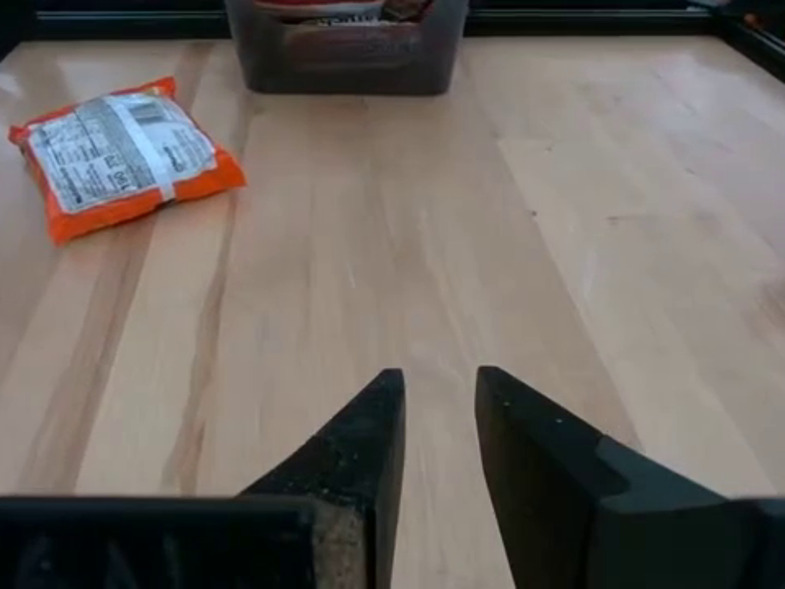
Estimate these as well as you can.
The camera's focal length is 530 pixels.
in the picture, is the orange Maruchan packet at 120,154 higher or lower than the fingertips higher
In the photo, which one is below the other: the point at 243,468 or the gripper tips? the point at 243,468
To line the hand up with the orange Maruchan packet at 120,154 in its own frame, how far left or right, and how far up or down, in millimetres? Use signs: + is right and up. (-169, 26)
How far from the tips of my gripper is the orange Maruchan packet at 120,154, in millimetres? 281
